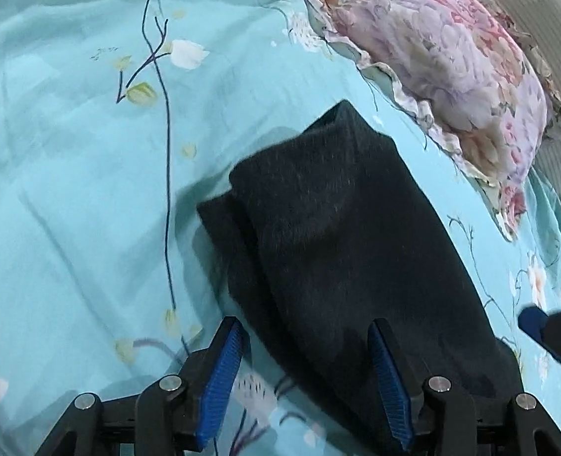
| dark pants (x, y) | <342, 250> |
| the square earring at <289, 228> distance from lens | Not in this picture |
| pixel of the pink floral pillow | <450, 61> |
